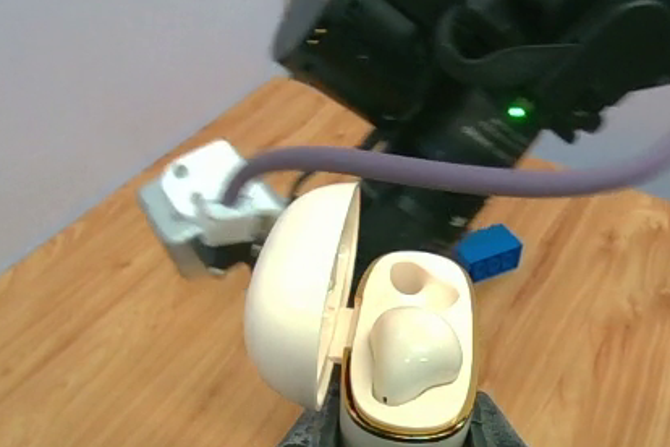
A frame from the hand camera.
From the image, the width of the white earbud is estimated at 1.4 centimeters.
